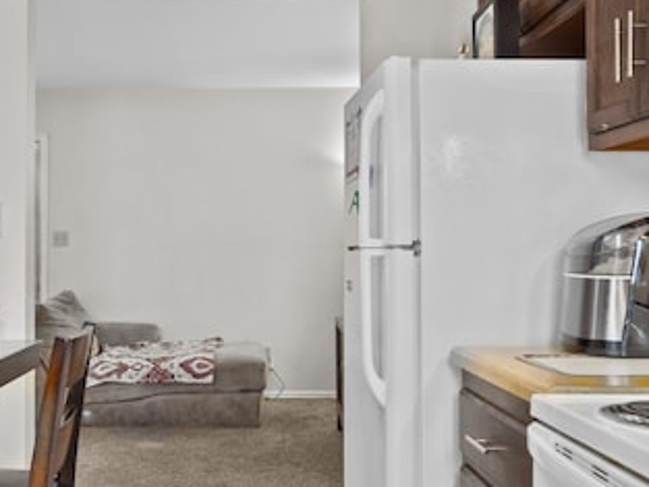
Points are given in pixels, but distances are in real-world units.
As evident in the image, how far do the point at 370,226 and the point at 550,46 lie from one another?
811mm

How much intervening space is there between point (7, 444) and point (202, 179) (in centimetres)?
393

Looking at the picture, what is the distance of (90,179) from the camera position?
678 centimetres

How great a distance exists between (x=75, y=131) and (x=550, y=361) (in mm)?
5617

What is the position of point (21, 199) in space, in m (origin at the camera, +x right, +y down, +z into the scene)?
(-1.14, -0.16, 3.15)

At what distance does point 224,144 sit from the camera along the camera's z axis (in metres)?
6.87

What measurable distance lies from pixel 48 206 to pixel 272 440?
2856 mm

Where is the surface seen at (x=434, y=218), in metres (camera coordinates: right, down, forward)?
(0.26, -0.06, 2.15)

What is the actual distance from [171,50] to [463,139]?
3.81m

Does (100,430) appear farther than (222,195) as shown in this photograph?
No

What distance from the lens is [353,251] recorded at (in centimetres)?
259

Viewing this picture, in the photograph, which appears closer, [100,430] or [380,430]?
[380,430]

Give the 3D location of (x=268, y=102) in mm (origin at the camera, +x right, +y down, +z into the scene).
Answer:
(-455, -1120, 6900)

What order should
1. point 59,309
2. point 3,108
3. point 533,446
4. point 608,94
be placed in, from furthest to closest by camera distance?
1. point 59,309
2. point 3,108
3. point 608,94
4. point 533,446

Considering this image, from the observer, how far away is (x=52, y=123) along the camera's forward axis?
678cm

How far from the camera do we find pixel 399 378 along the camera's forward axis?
2.15 m

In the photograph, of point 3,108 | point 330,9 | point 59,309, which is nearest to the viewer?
point 3,108

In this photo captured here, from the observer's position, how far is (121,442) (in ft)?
16.3

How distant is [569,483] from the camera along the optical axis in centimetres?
132

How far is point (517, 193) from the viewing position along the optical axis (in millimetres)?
2182

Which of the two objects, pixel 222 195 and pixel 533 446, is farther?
pixel 222 195

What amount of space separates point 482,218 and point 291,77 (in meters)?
4.50

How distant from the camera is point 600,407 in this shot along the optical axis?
4.71 feet
